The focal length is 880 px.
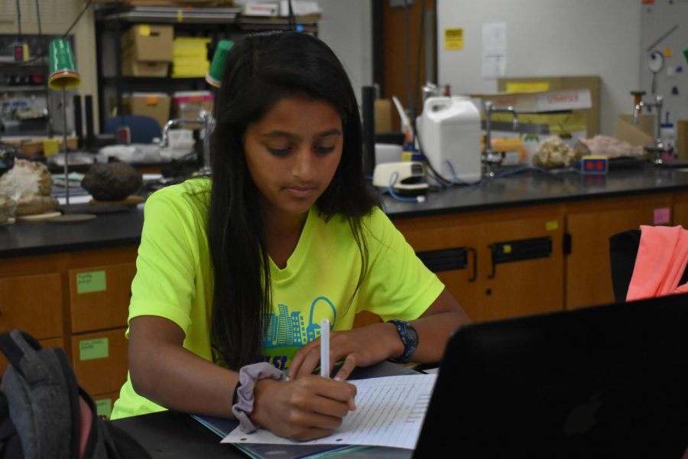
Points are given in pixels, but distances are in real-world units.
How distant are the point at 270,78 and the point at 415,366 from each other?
1.54 feet

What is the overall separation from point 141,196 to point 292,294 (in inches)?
64.0

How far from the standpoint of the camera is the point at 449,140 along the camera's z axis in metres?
3.09

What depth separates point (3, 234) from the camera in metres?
2.29

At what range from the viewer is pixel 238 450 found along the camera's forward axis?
958 mm

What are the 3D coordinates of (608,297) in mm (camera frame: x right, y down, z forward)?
(912, 233, 3031)

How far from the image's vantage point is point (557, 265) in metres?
2.90

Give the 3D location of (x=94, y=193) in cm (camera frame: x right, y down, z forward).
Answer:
(-77, -11, 271)

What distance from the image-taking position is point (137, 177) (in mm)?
2746

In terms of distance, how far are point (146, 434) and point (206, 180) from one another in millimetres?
510

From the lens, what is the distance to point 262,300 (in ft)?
4.36

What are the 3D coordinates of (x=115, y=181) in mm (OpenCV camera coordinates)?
(-693, -145, 2676)

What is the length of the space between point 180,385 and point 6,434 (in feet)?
1.05

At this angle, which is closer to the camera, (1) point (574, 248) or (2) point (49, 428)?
(2) point (49, 428)

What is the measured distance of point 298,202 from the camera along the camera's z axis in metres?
1.26

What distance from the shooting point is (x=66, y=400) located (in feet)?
2.50

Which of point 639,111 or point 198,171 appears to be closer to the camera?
point 198,171

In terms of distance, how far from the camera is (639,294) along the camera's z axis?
1224mm

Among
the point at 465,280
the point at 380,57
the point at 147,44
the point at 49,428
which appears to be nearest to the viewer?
the point at 49,428

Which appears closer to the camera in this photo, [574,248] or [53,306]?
[53,306]

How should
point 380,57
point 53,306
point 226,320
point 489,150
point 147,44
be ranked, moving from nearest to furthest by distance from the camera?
1. point 226,320
2. point 53,306
3. point 489,150
4. point 147,44
5. point 380,57

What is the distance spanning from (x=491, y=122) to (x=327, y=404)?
3305mm

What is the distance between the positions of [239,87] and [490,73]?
463 centimetres
